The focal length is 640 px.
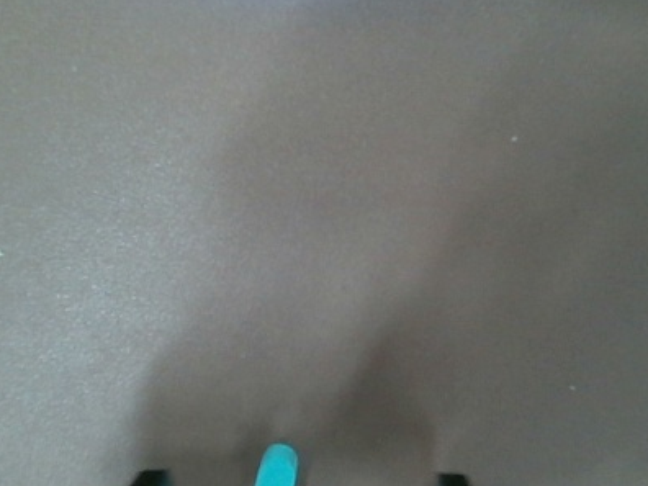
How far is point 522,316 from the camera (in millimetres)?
151

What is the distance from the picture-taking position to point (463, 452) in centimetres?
15.4

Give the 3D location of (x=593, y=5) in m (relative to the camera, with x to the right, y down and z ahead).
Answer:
(0.061, -0.054, 0.144)

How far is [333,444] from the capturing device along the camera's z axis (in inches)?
6.14

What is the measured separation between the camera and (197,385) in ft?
0.513

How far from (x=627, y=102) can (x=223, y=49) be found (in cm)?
9.5

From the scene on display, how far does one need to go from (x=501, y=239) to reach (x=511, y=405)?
41mm

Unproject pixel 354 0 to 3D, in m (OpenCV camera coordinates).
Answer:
(0.007, -0.055, 0.147)

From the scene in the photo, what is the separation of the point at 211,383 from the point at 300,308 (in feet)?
0.095

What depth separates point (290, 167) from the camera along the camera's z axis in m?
0.151

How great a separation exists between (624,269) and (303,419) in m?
0.086

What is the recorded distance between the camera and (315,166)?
0.493 feet

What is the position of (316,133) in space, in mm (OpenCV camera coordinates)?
(-2, -25, 150)

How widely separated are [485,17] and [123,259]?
102 millimetres

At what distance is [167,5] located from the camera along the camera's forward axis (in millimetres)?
149

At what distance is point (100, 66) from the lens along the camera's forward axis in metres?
0.151

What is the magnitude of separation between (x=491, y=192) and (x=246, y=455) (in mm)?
88

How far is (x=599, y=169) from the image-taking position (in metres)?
0.147
